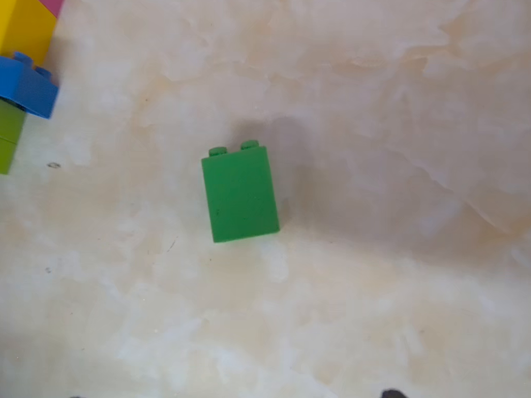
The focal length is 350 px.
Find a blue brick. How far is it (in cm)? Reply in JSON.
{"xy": [6, 77], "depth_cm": 18.3}
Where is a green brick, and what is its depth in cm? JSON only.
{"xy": [238, 174], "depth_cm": 16.5}
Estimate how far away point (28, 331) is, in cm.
20.7
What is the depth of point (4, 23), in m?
0.185
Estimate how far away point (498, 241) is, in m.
0.178
